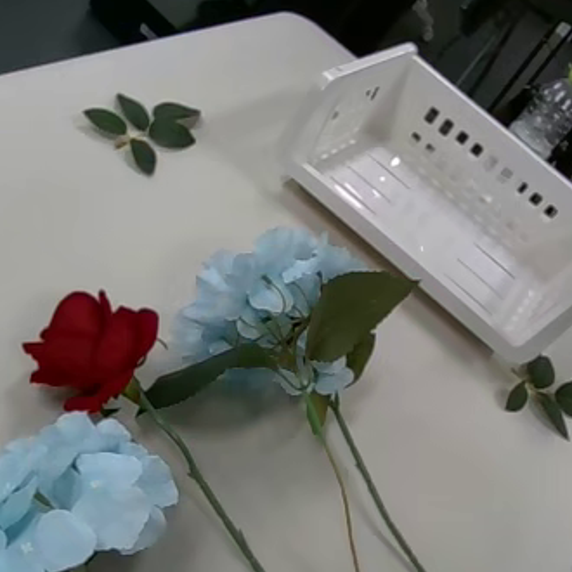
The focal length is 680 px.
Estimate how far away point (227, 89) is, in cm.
84.2
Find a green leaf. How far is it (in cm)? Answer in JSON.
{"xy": [342, 316], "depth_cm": 51.5}
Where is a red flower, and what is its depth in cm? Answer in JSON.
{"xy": [89, 345], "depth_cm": 44.3}
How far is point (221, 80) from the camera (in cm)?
84.5
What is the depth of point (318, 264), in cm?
50.1
